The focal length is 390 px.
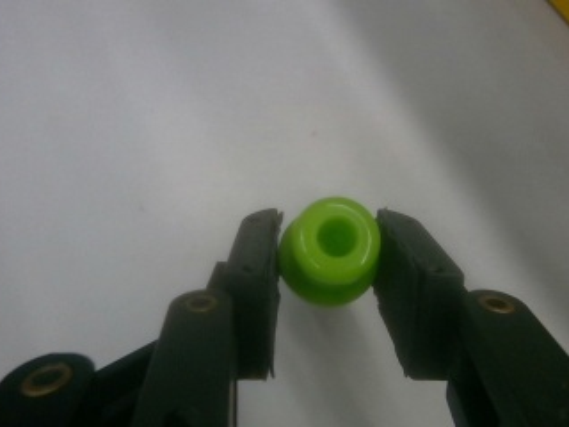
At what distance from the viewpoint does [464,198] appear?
0.473 ft

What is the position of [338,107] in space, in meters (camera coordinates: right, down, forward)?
(0.022, -0.043, 0.157)

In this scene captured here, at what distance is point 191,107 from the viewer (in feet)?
0.515

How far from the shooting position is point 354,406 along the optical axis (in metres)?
0.122

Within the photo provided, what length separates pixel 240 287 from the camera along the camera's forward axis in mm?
69

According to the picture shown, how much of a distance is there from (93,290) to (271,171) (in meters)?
0.075

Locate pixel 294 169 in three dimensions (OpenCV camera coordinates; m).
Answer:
(0.004, -0.017, 0.148)

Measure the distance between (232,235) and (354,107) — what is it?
0.072 m

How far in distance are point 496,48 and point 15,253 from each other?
0.688ft

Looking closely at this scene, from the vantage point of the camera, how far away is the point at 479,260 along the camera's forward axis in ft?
0.448

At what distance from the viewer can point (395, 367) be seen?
12.5 cm

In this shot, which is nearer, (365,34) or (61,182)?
(61,182)

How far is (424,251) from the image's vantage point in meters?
0.078

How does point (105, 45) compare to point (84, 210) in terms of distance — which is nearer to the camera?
point (84, 210)

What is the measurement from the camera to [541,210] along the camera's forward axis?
0.142 meters

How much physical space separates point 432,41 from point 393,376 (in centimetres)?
13.9

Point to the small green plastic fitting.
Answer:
[329,249]
